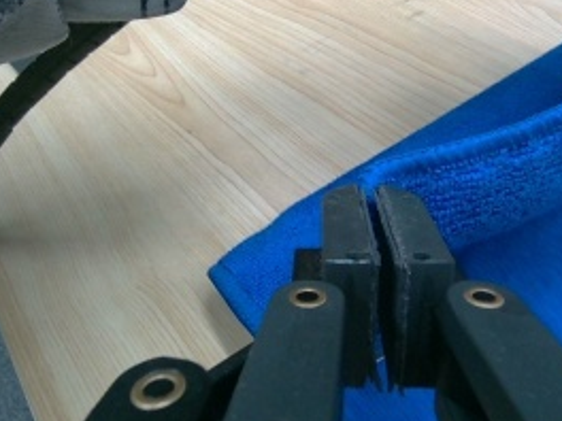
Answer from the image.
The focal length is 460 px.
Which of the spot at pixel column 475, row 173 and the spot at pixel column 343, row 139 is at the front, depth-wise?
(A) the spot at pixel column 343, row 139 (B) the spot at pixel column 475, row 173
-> B
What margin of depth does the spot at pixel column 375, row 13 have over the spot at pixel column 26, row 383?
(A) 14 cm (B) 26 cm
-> A
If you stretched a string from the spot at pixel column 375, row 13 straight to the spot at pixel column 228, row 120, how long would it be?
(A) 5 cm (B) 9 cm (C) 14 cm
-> C
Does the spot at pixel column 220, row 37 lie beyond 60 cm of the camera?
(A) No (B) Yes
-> A
